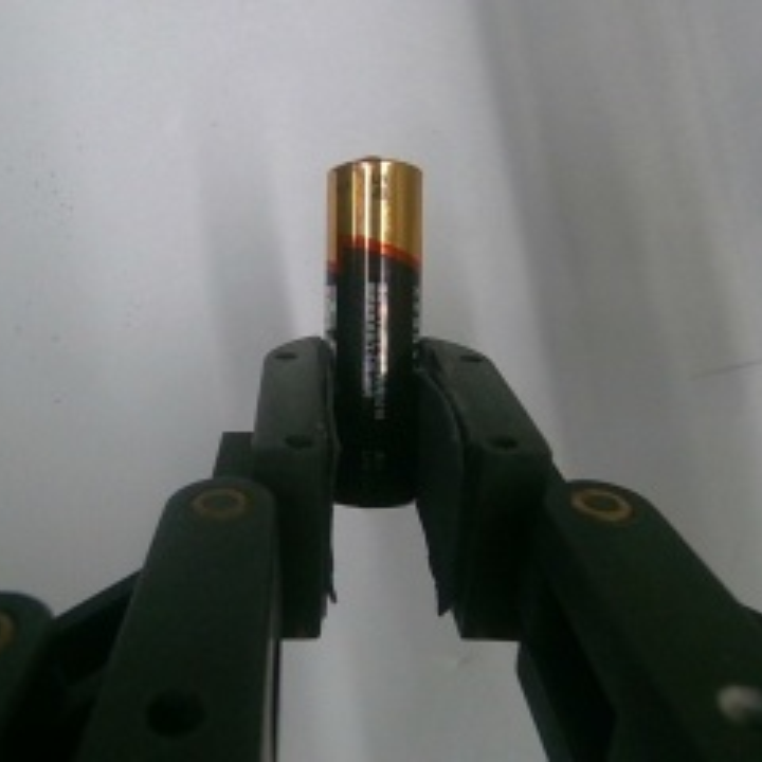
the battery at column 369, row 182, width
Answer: About 13mm
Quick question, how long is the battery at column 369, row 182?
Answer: About 48mm
